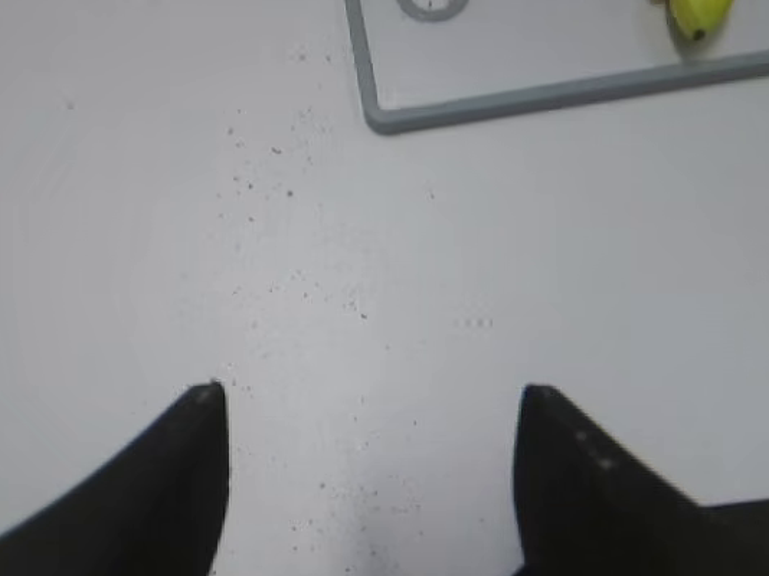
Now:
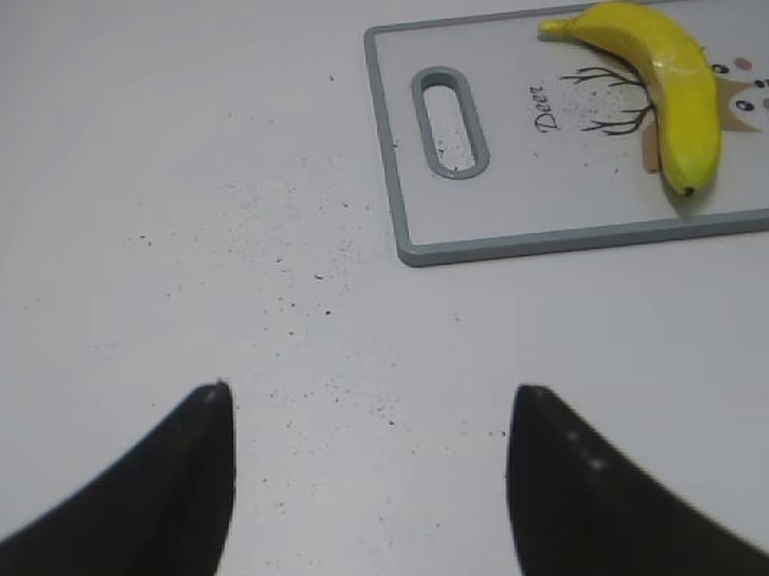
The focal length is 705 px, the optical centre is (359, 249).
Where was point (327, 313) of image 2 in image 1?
[289, 194]
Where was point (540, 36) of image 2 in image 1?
out of view
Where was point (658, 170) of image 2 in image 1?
[664, 1]
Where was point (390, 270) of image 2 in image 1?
[358, 138]
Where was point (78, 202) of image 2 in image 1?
out of view
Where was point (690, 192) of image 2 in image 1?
[700, 35]
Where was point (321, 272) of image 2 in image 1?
[280, 145]
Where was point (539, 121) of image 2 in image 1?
out of view
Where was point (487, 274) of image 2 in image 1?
[466, 139]
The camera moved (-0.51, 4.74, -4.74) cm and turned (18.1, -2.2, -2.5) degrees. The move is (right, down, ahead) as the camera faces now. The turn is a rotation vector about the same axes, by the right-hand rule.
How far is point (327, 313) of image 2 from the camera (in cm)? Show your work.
Same point in image 1: (289, 194)
Lens distortion: small
Without the rotation = (289, 194) rotated by (-18.1, 2.2, 2.5) degrees = (313, 417)
Disparity in y = 417 - 313 = 104 px
Pixels from centre = 417 - 249 = 168 px
Depth = (focal length · move down - pixels from centre · move ahead) / disparity = (705 · 4.74 - 168 · (-4.74)) / 104 = (3341.7 - (-796.32)) / 104 = 4138.02 / 104 = 39.8 cm
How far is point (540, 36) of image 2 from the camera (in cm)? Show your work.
Same point in image 1: out of view, so can't triangulate
Depth by eye ≈ 52.5 cm
